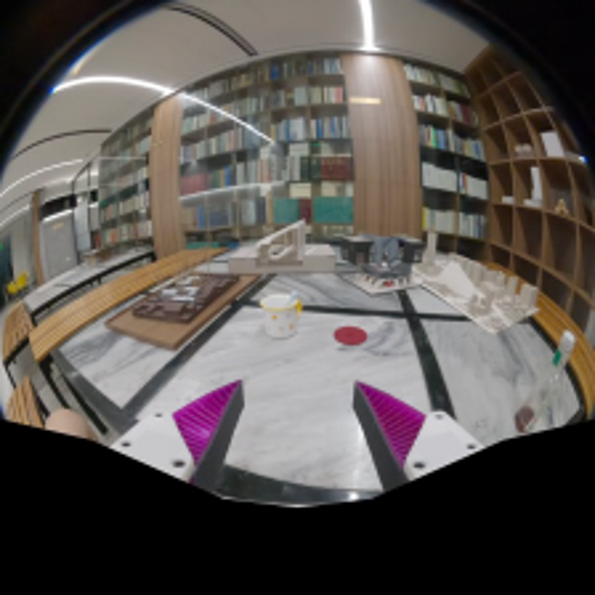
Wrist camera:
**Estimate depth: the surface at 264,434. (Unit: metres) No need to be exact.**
About 0.3 metres.

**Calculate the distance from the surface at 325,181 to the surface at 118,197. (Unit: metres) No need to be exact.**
About 3.7 metres.

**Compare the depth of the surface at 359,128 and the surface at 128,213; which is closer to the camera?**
The surface at 359,128.

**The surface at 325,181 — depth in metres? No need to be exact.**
About 2.3 metres.

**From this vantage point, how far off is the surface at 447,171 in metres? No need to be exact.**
About 1.9 metres.

